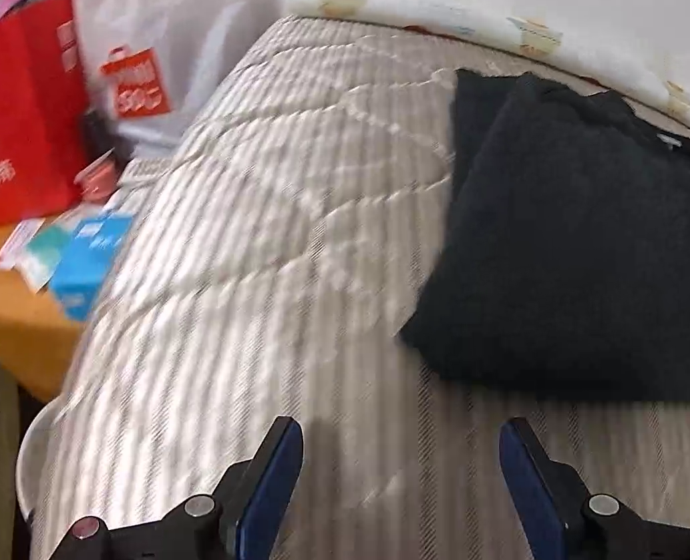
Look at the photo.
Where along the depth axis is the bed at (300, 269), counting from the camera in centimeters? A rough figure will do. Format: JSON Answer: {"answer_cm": 18}
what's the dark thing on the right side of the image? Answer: It's a folded piece of black or dark grey clothing.
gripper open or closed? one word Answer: Open
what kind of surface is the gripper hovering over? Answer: It's over a striped, quilted mattress.
